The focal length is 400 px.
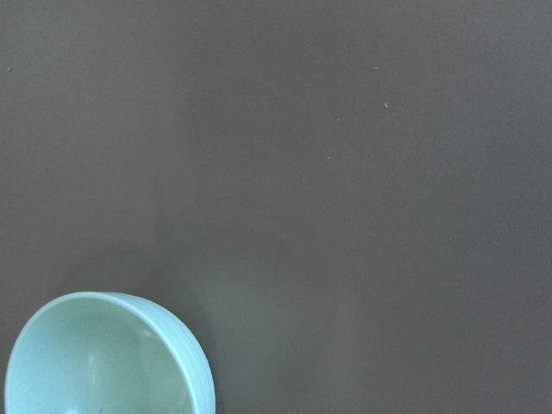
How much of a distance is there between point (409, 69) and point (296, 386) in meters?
0.195

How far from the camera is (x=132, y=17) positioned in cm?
27.9

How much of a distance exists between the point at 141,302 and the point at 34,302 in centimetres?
14.0

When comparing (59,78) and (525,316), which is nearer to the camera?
(525,316)

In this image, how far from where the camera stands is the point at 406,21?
0.220 m

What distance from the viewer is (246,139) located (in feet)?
0.823

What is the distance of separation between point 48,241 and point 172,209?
0.113 meters

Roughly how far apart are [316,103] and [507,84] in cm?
10.0

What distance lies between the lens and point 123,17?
0.281 m

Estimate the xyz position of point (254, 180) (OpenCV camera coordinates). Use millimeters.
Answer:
(-14, -16, 249)

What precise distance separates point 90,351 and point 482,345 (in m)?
0.239

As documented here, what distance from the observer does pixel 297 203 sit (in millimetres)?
240

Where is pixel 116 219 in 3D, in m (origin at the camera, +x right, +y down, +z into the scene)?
(-0.114, 0.010, 0.283)

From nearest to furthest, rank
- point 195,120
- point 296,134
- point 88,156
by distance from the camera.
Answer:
point 296,134 → point 195,120 → point 88,156

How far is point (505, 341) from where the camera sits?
0.204 meters

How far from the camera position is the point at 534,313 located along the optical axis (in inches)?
7.88

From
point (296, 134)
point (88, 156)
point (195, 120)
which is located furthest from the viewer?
point (88, 156)

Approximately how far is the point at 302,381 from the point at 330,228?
0.094m

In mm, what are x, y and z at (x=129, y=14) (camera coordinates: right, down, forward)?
(-103, -134, 279)

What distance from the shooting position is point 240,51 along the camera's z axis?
25.2 centimetres

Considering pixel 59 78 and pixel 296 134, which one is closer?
pixel 296 134

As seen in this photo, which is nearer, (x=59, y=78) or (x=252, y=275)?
(x=252, y=275)

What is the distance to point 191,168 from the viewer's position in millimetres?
264
